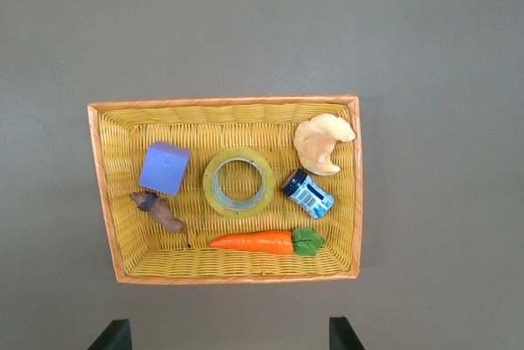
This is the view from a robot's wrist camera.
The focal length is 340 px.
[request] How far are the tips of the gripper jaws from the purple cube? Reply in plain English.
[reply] The gap from the gripper tips to the purple cube is around 37.5cm.
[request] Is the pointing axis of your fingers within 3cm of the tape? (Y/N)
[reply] Y.
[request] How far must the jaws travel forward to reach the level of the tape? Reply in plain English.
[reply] Moving straight along its axis, the tool tip reaches the level of the tape after 37.2cm.
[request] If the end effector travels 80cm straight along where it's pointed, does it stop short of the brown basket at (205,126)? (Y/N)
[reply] N.
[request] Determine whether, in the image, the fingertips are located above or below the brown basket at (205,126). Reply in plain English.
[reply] In the image, the fingertips are below the brown basket at (205,126).
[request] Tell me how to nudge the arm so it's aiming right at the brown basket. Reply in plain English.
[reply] In its own frame, the gripper should go toward the brown basket by 6.3cm to the left and 13.3cm up.
